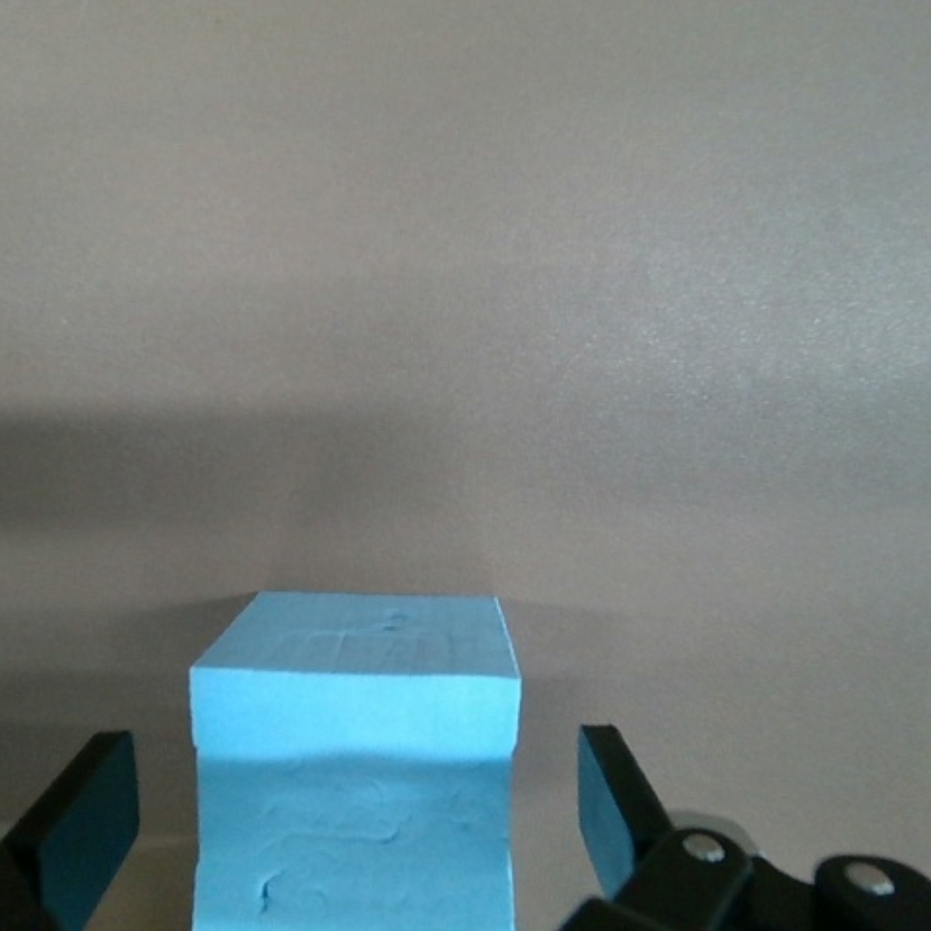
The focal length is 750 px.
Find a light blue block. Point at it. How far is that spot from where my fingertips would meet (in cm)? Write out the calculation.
Where the fingertips would meet: at (358, 741), depth ≈ 16.4 cm
Light blue block: at (357, 716), depth ≈ 13.7 cm
Forward = object depth - fingertip depth = 13.7 - 16.4 = -2.7 cm
Right of the fingertips ≈ 0.2 cm
Down from the fingertips ≈ -1.4 cm
Distance = sqrt(forward^2 + right^2 + down^2) = sqrt((-2.7)^2 + 0.2^2 + (-1.4)^2) = 3.0 cm
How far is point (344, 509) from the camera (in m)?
0.19
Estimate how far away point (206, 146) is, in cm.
18.4
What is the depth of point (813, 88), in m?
0.18
